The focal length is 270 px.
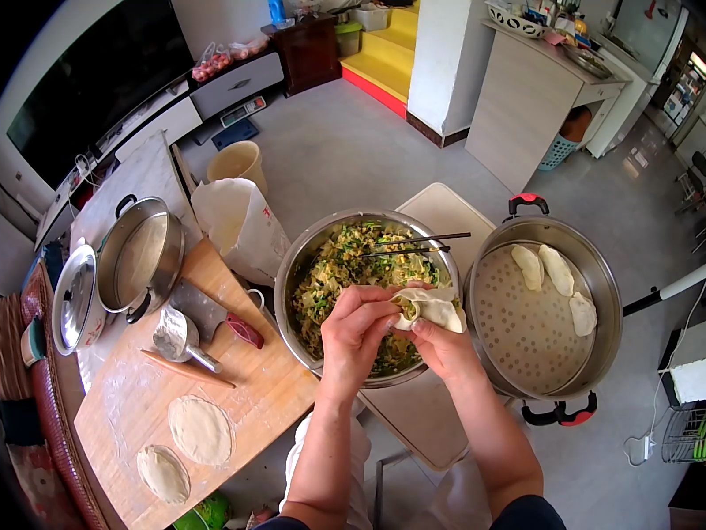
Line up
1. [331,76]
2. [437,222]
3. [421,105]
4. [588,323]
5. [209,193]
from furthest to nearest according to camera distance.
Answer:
[331,76], [421,105], [209,193], [437,222], [588,323]

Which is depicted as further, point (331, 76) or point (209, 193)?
point (331, 76)

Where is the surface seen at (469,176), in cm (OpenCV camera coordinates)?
(56.9, -44.6, 121.1)

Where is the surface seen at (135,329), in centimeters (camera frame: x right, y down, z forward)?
(-61.5, 16.9, 56.2)

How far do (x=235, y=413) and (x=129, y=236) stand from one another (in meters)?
0.64

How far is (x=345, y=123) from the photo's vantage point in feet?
4.93

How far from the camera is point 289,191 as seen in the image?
1.27 meters

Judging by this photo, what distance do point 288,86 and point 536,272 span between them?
1852mm

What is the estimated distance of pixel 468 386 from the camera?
30.5 cm

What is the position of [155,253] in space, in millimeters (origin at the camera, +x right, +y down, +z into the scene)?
(-576, -40, 637)

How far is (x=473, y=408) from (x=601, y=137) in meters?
1.89

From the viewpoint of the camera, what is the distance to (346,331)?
0.28m

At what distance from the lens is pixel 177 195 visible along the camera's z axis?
75.7 cm

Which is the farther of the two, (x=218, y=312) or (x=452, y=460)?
(x=218, y=312)

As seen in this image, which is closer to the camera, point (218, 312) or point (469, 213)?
point (218, 312)

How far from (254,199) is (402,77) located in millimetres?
1364

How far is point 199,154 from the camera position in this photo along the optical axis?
4.645ft

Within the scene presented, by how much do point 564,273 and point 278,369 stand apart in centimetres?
60.1

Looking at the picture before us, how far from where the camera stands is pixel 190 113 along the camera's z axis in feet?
4.15

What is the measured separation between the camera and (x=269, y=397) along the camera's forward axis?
46.5cm

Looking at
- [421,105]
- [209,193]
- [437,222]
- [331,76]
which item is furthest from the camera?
[331,76]

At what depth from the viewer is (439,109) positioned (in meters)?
1.12

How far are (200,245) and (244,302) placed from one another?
22.9 cm
